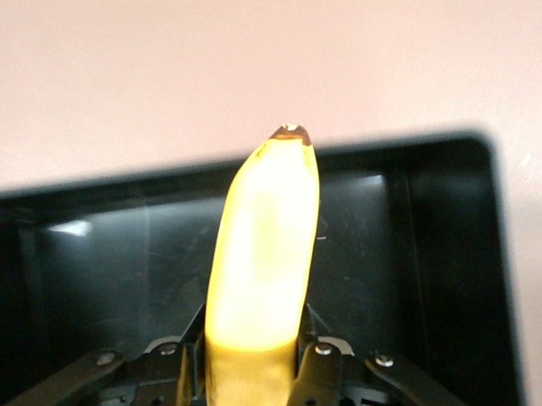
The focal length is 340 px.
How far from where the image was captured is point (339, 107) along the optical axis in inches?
10.07

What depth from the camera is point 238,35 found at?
0.850 ft

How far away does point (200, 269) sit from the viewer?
26.1 centimetres

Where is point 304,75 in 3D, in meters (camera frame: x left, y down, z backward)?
(-0.025, -0.095, -0.257)

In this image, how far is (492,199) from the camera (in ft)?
0.572

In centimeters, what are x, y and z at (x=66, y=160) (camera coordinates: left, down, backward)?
(15.9, -3.3, -26.8)

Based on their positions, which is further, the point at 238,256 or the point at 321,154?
the point at 321,154

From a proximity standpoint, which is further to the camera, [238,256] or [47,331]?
[47,331]

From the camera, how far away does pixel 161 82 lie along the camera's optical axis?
0.263 meters

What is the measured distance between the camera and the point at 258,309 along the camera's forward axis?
12.0cm

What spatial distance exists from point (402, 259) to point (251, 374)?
168mm

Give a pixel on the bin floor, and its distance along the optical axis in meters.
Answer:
[104,271], 0.266 meters

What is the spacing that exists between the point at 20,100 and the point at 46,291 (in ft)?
0.493

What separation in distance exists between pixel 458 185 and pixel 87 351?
0.291 m

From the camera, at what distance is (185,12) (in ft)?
0.856

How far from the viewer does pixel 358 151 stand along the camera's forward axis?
0.191 meters

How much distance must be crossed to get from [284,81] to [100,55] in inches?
5.64

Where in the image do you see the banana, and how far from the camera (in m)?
(262,255), 0.118 m

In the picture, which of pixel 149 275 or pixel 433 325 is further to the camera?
pixel 149 275
